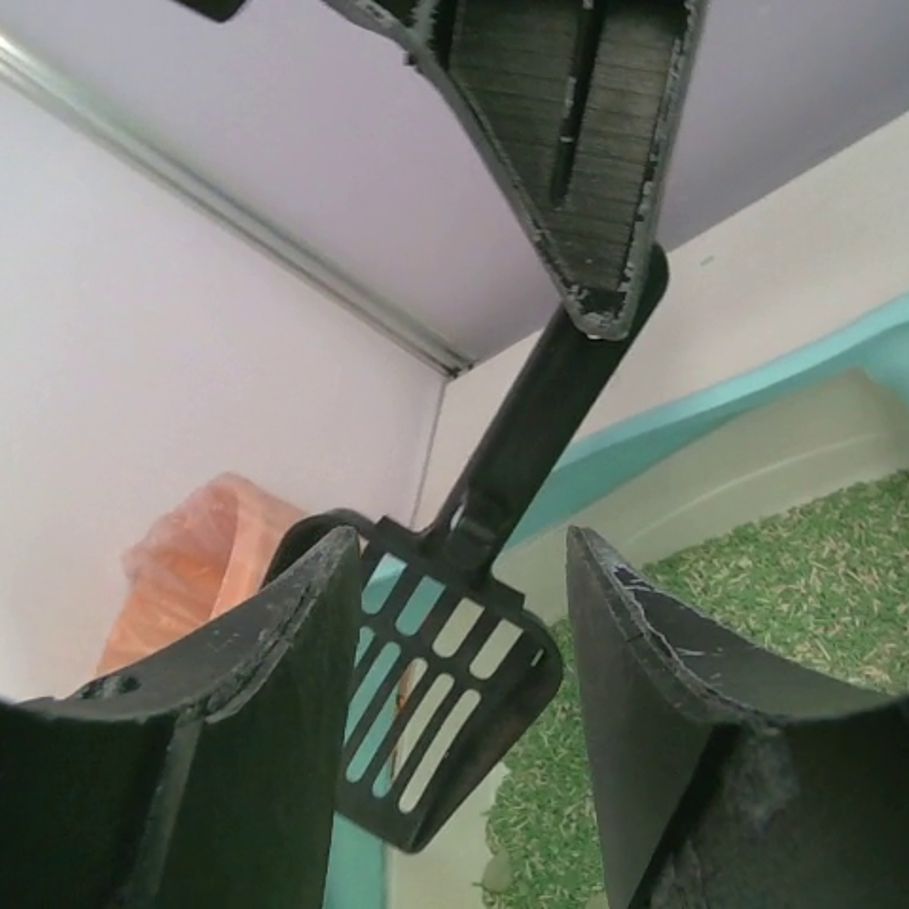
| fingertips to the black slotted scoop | 4.7 inches. |
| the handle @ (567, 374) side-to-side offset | Right 1.1 inches. |
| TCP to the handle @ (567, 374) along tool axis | 2.4 inches. |
